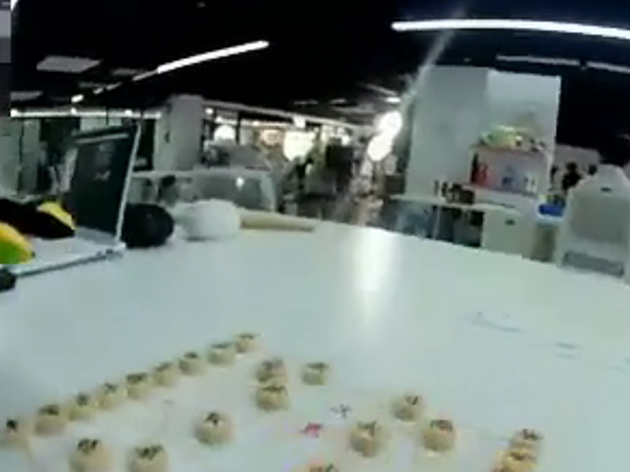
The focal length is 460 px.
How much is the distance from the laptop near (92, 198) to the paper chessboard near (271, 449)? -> 82 centimetres.
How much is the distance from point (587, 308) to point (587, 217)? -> 208 centimetres.
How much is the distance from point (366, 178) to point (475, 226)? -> 189 centimetres.
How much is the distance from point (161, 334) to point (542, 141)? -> 415 centimetres.
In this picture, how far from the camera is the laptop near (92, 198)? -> 92 centimetres.
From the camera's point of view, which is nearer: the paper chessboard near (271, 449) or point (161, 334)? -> The paper chessboard near (271, 449).
